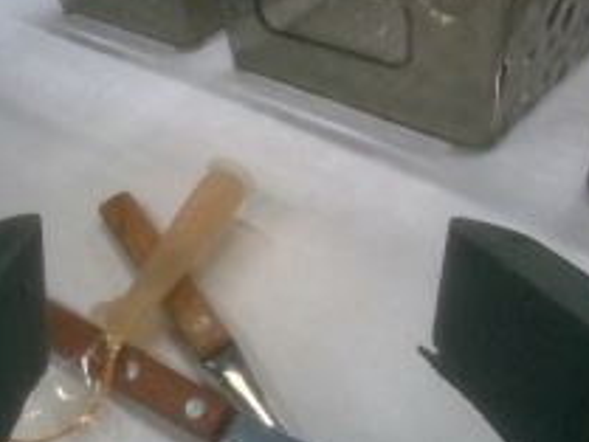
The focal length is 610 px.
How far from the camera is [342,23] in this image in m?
0.268

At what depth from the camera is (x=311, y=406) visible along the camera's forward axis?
0.629 ft

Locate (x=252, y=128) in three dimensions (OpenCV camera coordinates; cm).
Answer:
(-2.1, -4.5, 29.7)

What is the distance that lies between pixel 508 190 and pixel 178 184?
134mm

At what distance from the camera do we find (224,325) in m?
0.204

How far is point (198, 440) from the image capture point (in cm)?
18.5

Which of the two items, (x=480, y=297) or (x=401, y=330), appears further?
(x=401, y=330)

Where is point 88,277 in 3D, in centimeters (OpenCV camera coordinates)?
(-8.3, 2.3, 23.9)

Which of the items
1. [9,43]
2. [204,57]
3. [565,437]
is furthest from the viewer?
[9,43]

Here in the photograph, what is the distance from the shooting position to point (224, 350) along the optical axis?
0.648ft

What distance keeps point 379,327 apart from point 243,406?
52 millimetres

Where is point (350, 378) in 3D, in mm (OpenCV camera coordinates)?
(17, 49, 198)

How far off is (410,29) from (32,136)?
20.3 cm

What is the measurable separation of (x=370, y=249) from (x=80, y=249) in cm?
11.9

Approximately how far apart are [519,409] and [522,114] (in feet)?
0.702

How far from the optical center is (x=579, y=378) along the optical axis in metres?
0.076

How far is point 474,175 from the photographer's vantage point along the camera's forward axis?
0.841ft

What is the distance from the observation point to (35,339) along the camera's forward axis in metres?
0.089

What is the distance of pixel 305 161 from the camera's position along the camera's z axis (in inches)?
10.83

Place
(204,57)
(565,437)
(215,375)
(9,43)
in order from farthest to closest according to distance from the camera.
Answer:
(9,43)
(204,57)
(215,375)
(565,437)

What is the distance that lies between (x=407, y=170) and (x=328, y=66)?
0.063 metres

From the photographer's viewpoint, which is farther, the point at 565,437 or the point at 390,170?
the point at 390,170

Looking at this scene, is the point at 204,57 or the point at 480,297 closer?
the point at 480,297
